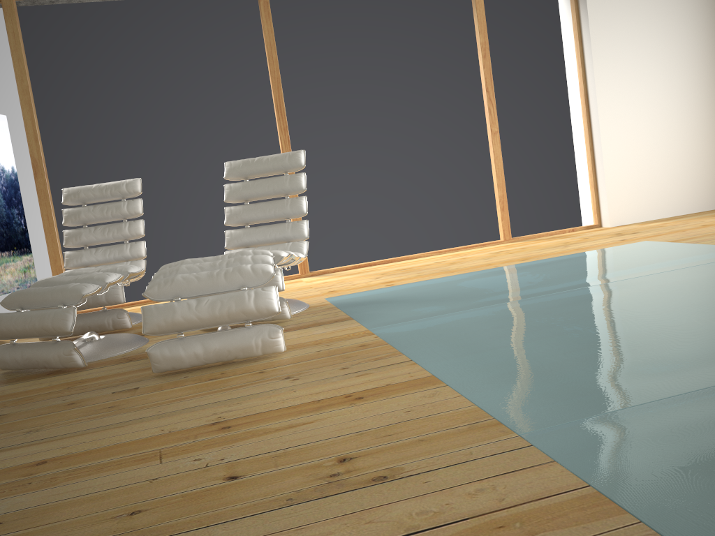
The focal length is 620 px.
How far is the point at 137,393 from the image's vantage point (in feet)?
7.75

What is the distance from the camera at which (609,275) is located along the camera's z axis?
11.2 ft

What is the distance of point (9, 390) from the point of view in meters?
2.70

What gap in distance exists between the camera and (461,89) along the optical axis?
5465mm

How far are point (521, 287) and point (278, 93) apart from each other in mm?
2721

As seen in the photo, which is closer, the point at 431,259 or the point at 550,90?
the point at 431,259

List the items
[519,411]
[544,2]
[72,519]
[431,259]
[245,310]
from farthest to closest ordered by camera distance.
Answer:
[544,2]
[431,259]
[245,310]
[519,411]
[72,519]

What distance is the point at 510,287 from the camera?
11.4ft

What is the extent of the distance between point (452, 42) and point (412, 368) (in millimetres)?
3981

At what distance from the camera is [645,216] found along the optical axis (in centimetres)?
581

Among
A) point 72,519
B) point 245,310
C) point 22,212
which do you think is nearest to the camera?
point 72,519

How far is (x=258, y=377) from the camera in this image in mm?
2347

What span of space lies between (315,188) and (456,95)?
1.50 m

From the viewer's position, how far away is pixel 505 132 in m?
5.58

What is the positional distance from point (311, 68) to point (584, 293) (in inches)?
122

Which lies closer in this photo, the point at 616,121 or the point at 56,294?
the point at 56,294

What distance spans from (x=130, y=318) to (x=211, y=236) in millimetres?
1154

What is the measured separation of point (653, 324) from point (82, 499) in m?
1.98

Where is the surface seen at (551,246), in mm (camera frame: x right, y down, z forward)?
(1554, -22, 4946)

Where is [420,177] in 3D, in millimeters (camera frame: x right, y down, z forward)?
(553, -629, 5416)

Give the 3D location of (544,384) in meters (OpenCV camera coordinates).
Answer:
(0.56, 0.40, 1.84)

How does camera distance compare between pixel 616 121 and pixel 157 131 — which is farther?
pixel 616 121

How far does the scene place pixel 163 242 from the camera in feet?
16.2
